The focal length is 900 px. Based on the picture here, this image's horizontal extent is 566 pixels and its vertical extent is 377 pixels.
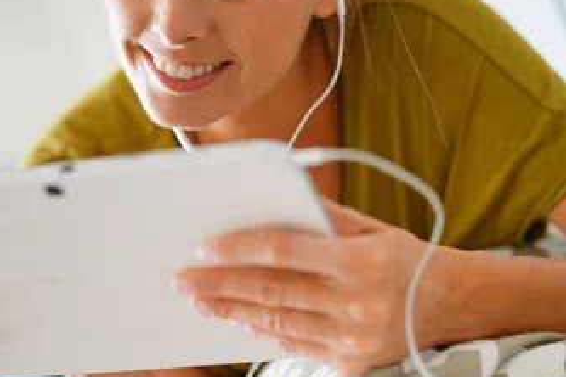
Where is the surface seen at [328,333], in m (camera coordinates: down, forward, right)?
(0.09, 0.56, 0.03)

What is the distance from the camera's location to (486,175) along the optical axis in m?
0.84

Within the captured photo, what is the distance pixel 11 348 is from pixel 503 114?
1.57ft

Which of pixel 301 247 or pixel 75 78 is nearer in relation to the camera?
pixel 301 247

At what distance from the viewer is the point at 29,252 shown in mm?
562

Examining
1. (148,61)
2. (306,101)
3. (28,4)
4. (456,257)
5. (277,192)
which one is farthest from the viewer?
(28,4)

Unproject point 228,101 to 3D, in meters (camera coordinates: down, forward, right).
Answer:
(-0.08, 0.78, -0.05)

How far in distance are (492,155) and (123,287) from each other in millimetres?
404

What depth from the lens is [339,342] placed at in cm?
56

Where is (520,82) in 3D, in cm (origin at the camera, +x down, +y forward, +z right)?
(-10, 84, 22)

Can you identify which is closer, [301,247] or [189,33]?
[301,247]

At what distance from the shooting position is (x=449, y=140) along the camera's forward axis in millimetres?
872

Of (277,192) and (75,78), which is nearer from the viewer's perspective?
(277,192)

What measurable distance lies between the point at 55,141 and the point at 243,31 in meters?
0.27

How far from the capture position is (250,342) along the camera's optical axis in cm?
61

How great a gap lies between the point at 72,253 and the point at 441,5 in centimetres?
49

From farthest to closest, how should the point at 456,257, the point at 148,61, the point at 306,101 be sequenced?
the point at 306,101
the point at 148,61
the point at 456,257

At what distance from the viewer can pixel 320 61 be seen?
0.95 metres

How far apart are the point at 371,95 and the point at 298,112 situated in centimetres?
8

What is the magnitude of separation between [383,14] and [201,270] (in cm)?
46

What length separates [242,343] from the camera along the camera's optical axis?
621mm

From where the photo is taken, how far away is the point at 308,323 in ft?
1.84

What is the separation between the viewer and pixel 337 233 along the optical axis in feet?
1.77
